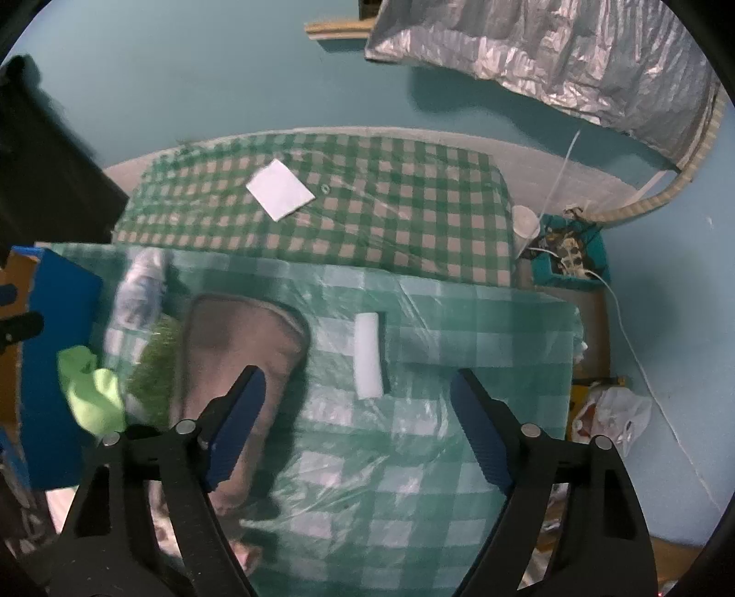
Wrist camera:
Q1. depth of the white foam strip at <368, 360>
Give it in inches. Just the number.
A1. 8.7

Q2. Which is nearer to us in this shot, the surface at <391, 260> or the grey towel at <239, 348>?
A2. grey towel at <239, 348>

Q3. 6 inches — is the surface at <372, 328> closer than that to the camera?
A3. no

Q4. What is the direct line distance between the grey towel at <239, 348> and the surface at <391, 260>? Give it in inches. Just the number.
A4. 17.8

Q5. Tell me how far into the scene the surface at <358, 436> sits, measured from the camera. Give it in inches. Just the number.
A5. 8.4

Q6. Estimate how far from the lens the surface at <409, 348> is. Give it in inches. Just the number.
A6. 9.1

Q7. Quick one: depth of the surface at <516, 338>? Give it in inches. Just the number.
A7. 8.9

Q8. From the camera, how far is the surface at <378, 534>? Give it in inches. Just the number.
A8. 7.2

